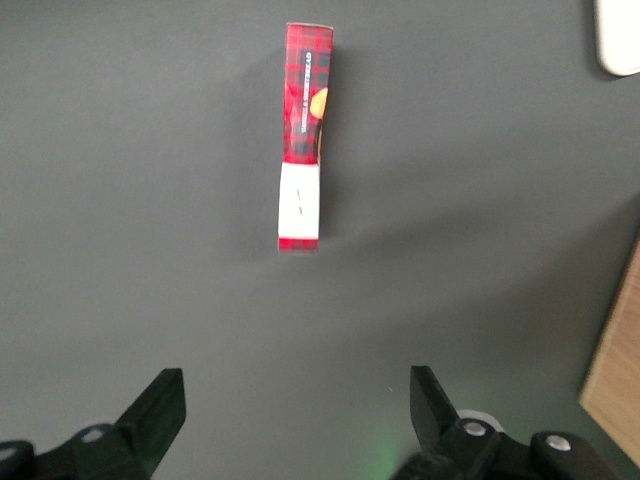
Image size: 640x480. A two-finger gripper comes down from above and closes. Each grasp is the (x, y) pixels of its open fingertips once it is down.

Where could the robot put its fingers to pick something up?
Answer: [[273, 144], [329, 148]]

